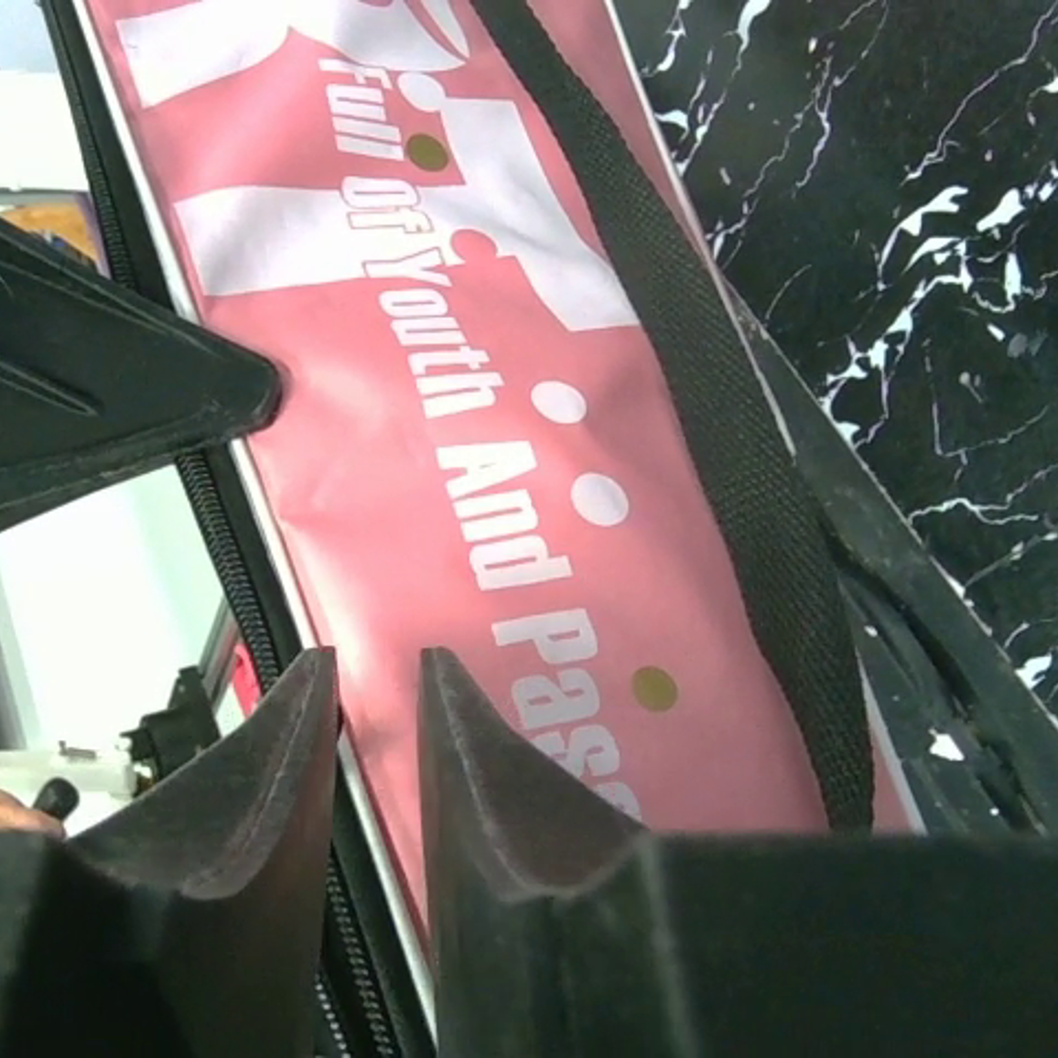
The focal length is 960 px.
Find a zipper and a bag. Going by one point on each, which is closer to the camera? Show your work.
Zipper: at (219, 501), depth: about 18.8 cm
Bag: at (428, 230), depth: about 21.4 cm
Depths: 18.8 < 21.4
Answer: zipper
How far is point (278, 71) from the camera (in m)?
0.218
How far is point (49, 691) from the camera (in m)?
2.366
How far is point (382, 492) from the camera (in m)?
0.184
